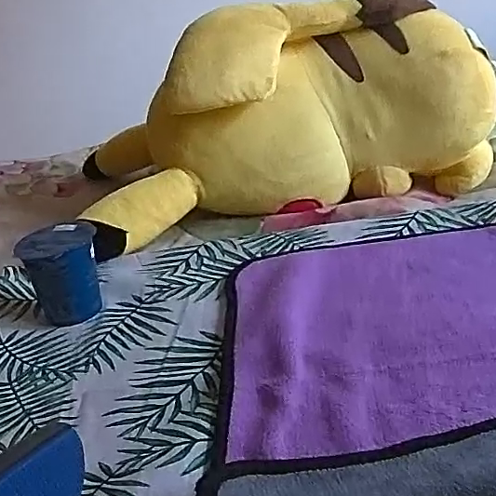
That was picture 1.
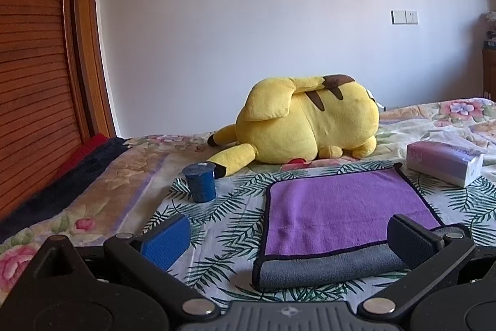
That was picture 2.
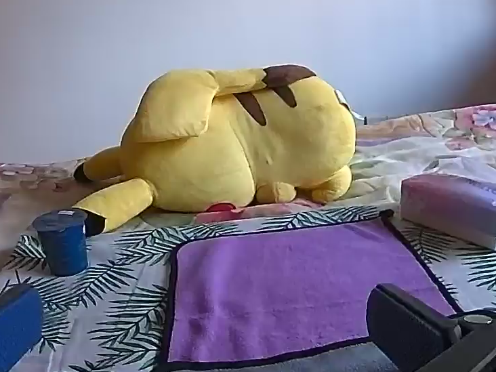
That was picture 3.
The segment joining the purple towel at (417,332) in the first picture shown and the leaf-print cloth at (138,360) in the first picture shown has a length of 20 cm.
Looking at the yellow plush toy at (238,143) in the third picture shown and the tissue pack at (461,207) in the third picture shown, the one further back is the yellow plush toy.
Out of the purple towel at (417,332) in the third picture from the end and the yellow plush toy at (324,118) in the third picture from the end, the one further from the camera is the yellow plush toy.
